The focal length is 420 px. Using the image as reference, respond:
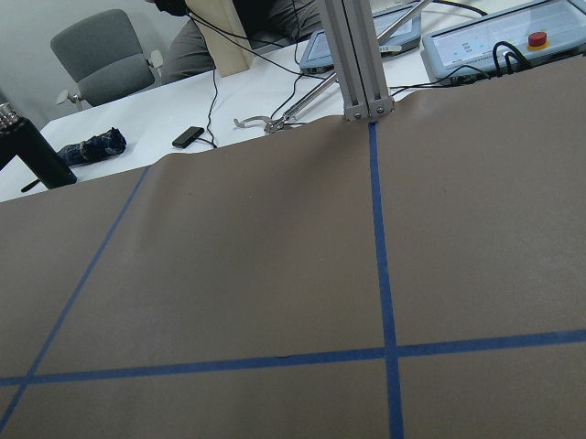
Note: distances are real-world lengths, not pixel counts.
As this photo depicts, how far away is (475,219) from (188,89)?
3.516 feet

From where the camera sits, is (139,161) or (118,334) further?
(139,161)

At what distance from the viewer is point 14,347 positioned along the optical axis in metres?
0.518

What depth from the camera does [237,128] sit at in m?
0.980

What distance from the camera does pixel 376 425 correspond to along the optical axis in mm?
312

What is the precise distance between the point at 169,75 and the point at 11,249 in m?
0.889

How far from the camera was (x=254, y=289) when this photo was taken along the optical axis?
0.453 metres

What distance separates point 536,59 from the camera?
0.734m

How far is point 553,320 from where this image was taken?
0.324m

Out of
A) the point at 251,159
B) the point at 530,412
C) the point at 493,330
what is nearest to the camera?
the point at 530,412

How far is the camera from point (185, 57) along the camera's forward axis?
140.6 cm

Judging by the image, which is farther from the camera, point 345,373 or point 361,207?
point 361,207

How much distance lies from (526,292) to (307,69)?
843mm

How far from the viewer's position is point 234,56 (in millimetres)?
1209

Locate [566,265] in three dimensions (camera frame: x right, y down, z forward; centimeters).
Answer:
(22.9, 4.0, 35.2)

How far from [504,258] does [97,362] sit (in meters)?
0.422

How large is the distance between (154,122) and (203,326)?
0.885 meters

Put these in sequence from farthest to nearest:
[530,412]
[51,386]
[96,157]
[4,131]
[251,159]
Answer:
[96,157]
[4,131]
[251,159]
[51,386]
[530,412]

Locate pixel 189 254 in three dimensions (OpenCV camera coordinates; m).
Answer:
(-0.130, 0.046, 0.532)

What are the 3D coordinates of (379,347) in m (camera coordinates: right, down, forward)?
(0.073, 0.109, 0.356)

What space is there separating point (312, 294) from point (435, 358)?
0.433 ft

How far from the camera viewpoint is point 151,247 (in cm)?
57.1

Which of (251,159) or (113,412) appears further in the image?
(251,159)
